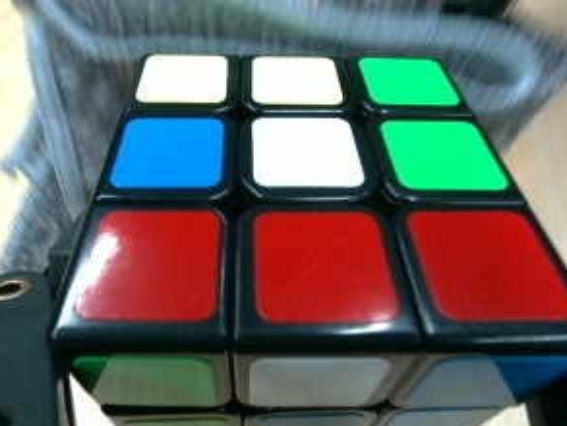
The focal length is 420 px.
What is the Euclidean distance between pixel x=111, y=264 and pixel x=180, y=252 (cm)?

I get 1 cm.

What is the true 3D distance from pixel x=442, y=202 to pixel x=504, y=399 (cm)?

approx 3 cm

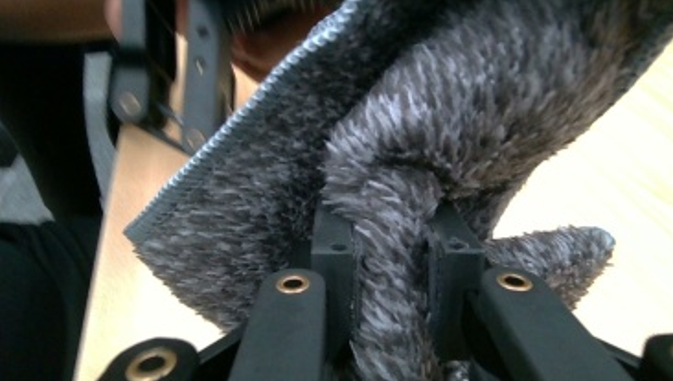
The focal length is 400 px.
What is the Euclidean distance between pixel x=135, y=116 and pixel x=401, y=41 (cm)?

I get 8 cm.

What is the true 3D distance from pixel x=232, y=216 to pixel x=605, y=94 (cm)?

approx 8 cm

